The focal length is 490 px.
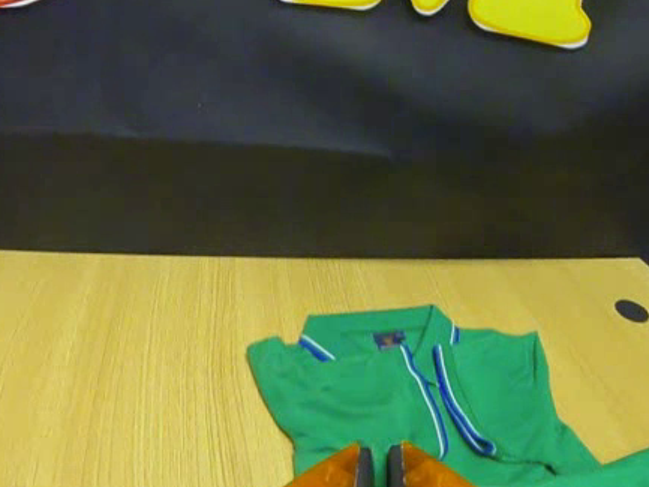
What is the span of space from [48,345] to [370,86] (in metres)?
0.454

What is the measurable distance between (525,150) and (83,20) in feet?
1.727

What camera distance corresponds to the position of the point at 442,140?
52.1 cm

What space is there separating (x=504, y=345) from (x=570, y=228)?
24.9 centimetres

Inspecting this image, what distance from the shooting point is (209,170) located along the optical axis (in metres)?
0.497

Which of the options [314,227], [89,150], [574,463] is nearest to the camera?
[574,463]

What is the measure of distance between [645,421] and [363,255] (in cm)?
41.6

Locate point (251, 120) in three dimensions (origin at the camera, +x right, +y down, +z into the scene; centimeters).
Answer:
(-7.7, -14.2, 47.3)

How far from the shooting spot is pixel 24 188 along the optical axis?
0.462 meters

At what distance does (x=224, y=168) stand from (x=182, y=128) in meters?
0.068

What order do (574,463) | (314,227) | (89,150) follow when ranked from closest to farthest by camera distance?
(574,463) → (89,150) → (314,227)

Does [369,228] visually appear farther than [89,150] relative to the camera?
Yes

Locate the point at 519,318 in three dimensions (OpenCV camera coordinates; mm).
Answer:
(249, 109, 573)

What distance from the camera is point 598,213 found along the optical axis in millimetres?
618

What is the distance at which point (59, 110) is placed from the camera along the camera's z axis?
424 millimetres

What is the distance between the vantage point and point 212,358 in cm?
46.6

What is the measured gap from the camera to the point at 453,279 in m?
0.641

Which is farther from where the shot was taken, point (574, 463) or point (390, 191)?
point (390, 191)

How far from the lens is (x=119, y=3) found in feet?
1.251

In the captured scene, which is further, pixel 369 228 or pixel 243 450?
pixel 369 228

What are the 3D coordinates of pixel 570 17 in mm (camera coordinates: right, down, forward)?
(270, -302, 442)

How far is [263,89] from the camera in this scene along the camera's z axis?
17.97 inches

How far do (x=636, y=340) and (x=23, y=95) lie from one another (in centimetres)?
82.4
